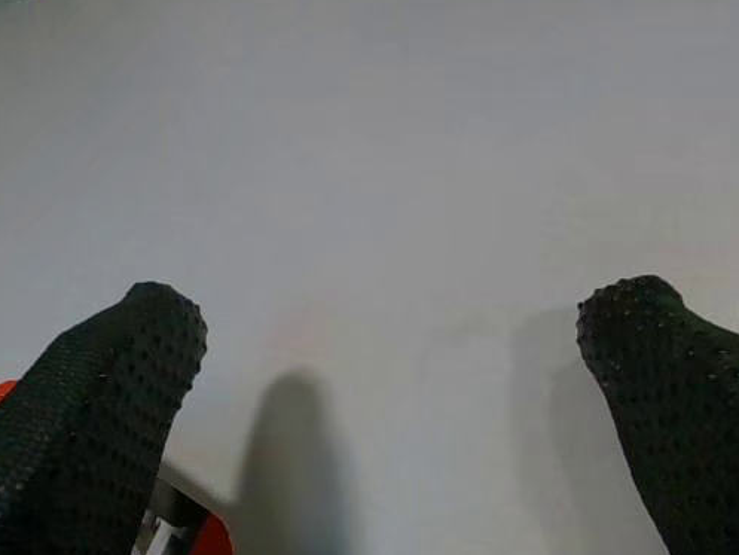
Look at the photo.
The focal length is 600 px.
* **camera-to-point at (476, 381) distance (inches):** 4.5
* **foreground pick, the point at (726, 511) vs the point at (430, 444):** point at (726, 511)
* **viewer distance to the point at (515, 517) (inches):** 3.8
* **estimated depth of the point at (494, 423) (inches):** 4.2
* **the point at (427, 542) z-depth (inches):** 3.9
* **the point at (370, 554) depth from viewpoint (inches):** 3.9
